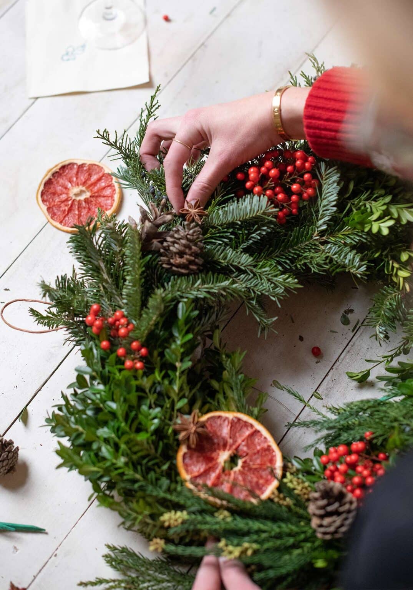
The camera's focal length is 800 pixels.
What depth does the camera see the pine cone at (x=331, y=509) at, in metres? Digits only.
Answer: 0.633
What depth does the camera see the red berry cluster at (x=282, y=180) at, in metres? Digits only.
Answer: 0.757
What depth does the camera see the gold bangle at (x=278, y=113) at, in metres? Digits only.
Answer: 0.747
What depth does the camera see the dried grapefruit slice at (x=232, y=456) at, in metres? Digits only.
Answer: 0.686
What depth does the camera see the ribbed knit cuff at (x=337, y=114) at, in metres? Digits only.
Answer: 0.723
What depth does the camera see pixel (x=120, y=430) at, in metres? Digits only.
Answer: 0.667
